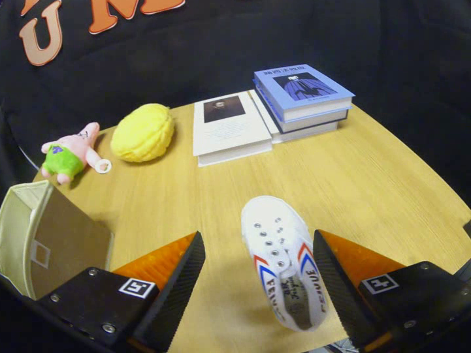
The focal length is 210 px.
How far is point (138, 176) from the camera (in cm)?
42.6
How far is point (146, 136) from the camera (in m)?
0.416
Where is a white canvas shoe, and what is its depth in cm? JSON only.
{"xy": [276, 234], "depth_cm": 24.5}
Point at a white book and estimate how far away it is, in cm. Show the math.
Location: (232, 136)
Edge pixels: (193, 135), (262, 119)
Size in pixels = √((262 − 193)² + (135 − 119)²) = 71 px
Real size ≈ 16.1 cm
Depth = focal length × real size / size in pixels = 210 × 16.1 / 71 = 47.6 cm
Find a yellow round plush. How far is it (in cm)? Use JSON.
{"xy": [142, 134], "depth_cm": 41.4}
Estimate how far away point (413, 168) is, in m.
0.327
